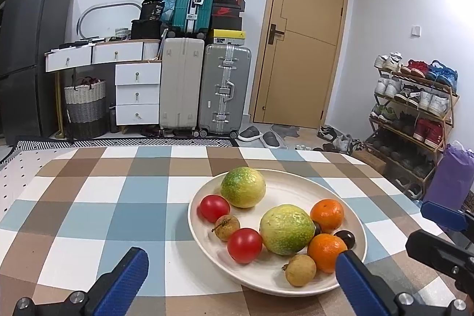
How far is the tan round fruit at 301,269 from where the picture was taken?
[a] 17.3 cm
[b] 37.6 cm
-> a
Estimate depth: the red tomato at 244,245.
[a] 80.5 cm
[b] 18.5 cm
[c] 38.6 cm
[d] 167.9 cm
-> b
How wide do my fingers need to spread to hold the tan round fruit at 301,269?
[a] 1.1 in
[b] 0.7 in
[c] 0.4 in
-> a
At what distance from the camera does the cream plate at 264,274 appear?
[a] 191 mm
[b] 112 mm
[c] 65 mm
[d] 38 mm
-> a
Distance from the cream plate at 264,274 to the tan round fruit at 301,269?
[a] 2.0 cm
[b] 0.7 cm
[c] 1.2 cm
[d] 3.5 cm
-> d
